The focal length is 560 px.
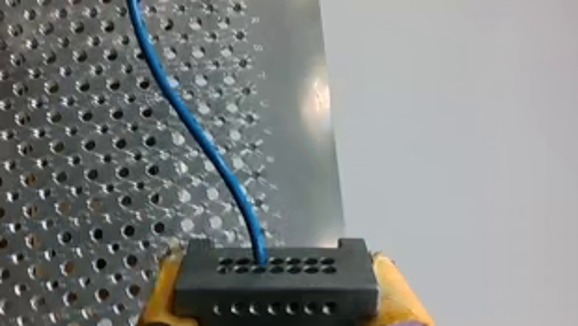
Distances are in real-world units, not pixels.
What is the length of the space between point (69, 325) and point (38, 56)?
180 millimetres

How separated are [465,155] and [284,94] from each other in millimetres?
151

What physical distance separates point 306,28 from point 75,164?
0.624 feet

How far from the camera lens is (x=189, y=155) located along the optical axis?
0.388m

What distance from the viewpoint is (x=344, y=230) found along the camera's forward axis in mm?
403

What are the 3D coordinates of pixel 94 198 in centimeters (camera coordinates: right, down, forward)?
(-13.1, 2.4, 37.1)

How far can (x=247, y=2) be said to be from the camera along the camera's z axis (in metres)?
0.412

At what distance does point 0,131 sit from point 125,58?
0.095m

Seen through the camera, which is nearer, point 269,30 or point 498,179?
point 269,30

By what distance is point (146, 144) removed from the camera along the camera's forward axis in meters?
0.387

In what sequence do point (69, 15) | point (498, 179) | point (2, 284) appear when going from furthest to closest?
1. point (498, 179)
2. point (69, 15)
3. point (2, 284)

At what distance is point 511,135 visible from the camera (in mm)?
457

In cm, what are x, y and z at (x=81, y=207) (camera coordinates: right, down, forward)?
(-13.8, 3.0, 36.8)

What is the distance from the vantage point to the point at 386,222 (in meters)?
0.425

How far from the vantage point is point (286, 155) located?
1.317ft

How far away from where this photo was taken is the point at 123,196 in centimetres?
37.5

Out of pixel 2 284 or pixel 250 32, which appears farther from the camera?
pixel 250 32

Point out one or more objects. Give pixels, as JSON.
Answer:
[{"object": "connector", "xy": [275, 282]}]
